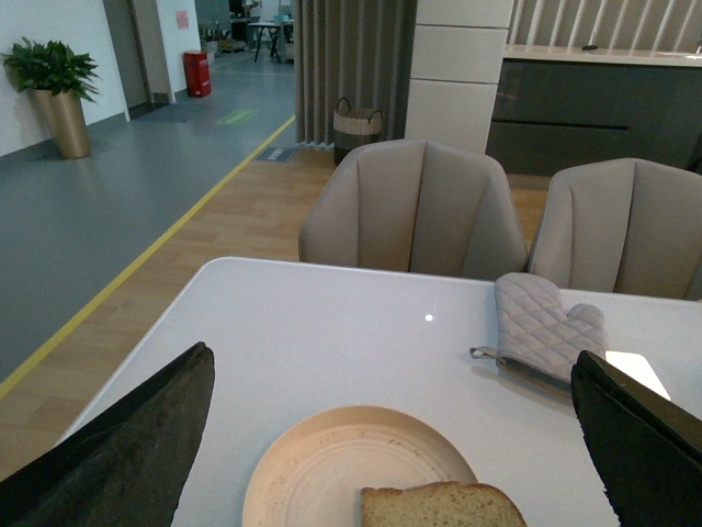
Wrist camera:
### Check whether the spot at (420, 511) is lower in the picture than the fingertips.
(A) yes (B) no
A

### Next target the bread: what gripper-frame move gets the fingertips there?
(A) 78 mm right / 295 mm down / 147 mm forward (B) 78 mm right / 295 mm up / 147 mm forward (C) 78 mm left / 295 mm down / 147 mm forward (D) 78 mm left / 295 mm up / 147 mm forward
A

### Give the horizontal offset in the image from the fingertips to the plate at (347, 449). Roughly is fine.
12 mm left

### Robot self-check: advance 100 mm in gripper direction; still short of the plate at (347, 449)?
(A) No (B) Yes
B

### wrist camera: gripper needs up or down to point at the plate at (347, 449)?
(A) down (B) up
A

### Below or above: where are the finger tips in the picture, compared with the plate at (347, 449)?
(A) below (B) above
B

